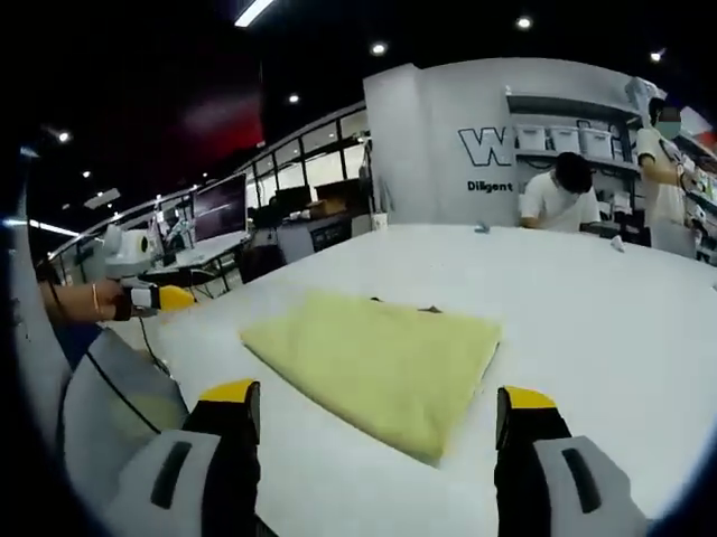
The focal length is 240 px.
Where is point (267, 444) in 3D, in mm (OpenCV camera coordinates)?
(-76, 120, 132)

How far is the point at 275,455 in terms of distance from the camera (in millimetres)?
123

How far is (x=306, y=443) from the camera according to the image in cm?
13.1

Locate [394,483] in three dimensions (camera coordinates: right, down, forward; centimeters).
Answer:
(1.3, 11.2, 9.5)

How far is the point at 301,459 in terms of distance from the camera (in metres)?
0.12

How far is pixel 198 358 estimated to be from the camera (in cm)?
23.8

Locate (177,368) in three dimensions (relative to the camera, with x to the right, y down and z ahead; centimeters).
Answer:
(-28.1, 12.6, 24.1)

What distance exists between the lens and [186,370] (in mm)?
229

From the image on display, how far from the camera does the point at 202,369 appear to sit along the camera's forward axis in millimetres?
218

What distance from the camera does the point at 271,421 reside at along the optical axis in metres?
0.15

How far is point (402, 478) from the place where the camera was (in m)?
0.10

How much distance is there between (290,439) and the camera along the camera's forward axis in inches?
5.31
